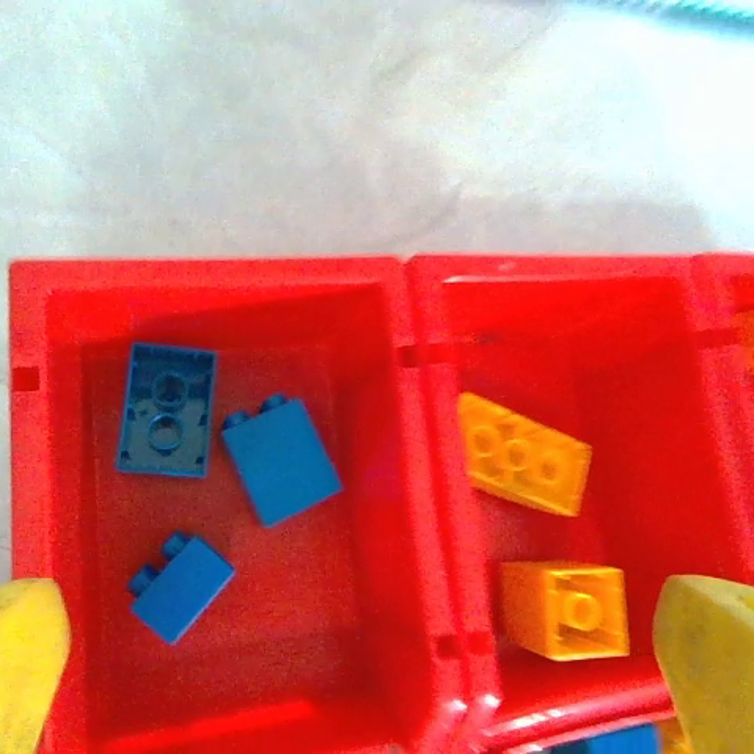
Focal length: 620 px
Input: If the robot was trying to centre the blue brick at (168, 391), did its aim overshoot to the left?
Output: No.
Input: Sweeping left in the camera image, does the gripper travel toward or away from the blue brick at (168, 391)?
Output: Toward.
